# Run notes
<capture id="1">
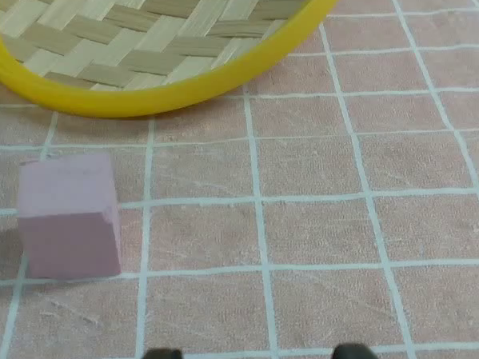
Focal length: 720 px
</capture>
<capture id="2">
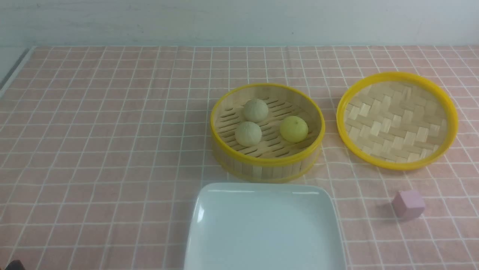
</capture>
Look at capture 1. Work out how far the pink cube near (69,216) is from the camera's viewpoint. About 26.4cm
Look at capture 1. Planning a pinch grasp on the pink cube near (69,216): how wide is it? About 3.7cm
